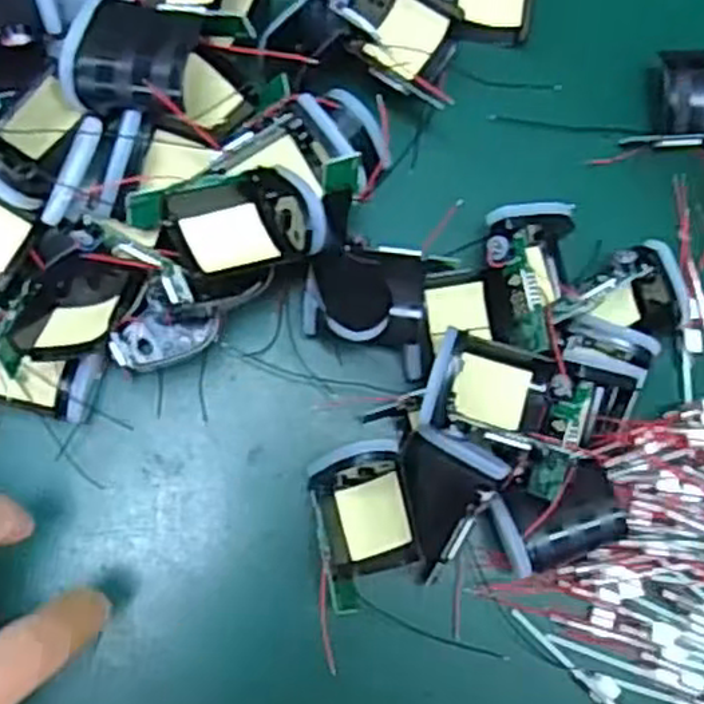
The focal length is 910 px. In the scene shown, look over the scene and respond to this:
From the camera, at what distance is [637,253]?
33.1 cm

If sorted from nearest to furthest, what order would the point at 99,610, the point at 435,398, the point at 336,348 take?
the point at 99,610 → the point at 435,398 → the point at 336,348

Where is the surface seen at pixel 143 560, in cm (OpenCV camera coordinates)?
(-7.5, 7.5, 32.7)

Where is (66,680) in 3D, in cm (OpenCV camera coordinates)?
(-10.1, 11.6, 31.8)

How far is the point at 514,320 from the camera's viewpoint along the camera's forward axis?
32.5 cm

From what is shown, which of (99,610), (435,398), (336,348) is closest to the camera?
(99,610)

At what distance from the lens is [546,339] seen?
0.318 m

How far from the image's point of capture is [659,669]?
325 mm

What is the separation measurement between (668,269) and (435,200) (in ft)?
0.293

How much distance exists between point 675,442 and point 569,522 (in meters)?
0.059

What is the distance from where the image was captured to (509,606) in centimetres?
32.7

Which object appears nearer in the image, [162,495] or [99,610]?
[99,610]

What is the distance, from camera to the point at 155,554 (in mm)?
328

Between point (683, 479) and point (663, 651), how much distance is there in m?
0.063

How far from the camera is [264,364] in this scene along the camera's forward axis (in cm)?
33.3

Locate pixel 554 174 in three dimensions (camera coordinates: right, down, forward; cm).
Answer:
(7.9, -6.9, 35.7)

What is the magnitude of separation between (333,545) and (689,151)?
8.05 inches

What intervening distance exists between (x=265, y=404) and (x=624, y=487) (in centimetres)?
13.8

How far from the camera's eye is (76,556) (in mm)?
319

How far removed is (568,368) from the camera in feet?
1.022

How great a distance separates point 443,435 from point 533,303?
0.056 metres

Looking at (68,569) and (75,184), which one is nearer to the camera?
(75,184)
